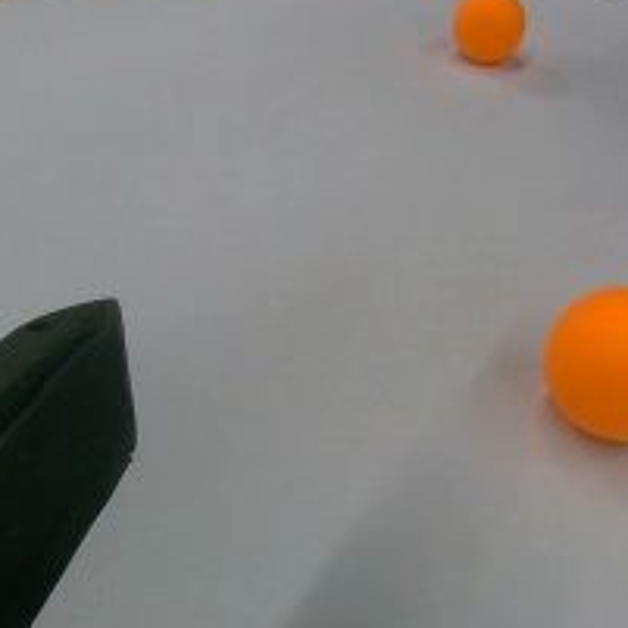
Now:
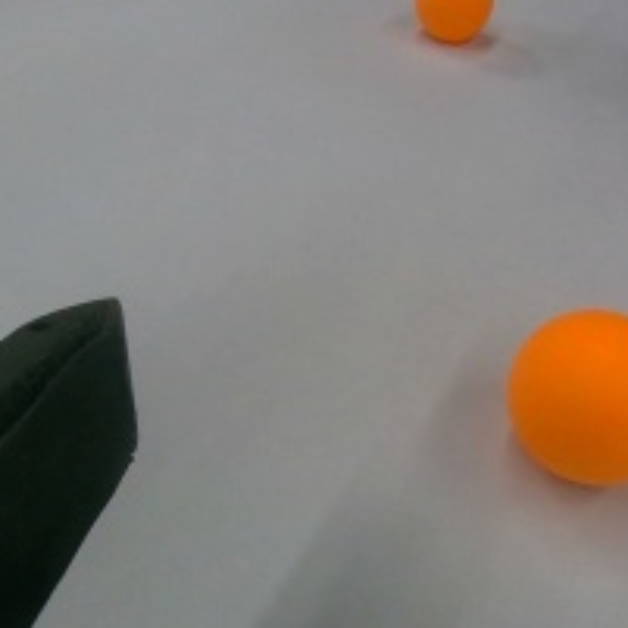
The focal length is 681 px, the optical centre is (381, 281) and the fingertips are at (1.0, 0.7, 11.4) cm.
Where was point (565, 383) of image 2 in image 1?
[597, 348]
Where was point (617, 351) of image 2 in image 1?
out of view
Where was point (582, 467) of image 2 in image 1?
[611, 424]
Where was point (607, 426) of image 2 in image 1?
out of view
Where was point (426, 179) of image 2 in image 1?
[463, 185]
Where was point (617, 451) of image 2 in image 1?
out of view
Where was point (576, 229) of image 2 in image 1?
[602, 231]
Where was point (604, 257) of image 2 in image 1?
out of view
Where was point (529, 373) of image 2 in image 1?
[563, 343]
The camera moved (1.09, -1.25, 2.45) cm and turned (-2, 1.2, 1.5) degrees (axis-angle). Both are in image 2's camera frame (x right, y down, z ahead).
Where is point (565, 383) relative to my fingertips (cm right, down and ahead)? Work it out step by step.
In image 1: (597, 348)
Lens distortion: small
Corrected for the turn = (597, 348) rotated by (2, -1.2, -1.5) degrees = (582, 318)
Disparity in y = 318 - 383 = -65 px
Pixels from centre = 318 - 281 = 37 px
Depth = (focal length * move down - pixels from centre * move ahead) / disparity = (681 * (-1.25) - 37 * 2.45) / (-65) = (-851.25 - 90.65) / (-65) = -941.9 / (-65) = 14.5 cm
Right of the camera = (x - centre x) * depth / focal length = (565 - 381) * 14.5 / 681 = 3.9 cm
Down from the camera = (y - centre y) * depth / focal length = (383 - 281) * 14.5 / 681 = 2.2 cm
From the fingertips = (right, down, depth) - fingertips = (3.9, 2.2, 14.5) - (1.0, 0.7, 11.4) = (2.9, 1.5, 3.1) cm
Would the fingertips close on that exact spot? no
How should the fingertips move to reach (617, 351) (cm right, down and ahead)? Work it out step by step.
In image 1: out of view, so can't triangulate
Estimated depth: about 14.7 cm
Right of the camera = (x - centre x) * depth / focal length = (617 - 381) * 14.7 / 681 = 5.1 cm
Down from the camera = (y - centre y) * depth / focal length = (351 - 281) * 14.7 / 681 = 1.5 cm
From the fingertips = (right, down, depth) - fingertips = (5.1, 1.5, 14.7) - (1.0, 0.7, 11.4) = (4.1, 0.8, 3.3) cm
Would the fingertips close on that exact spot? no
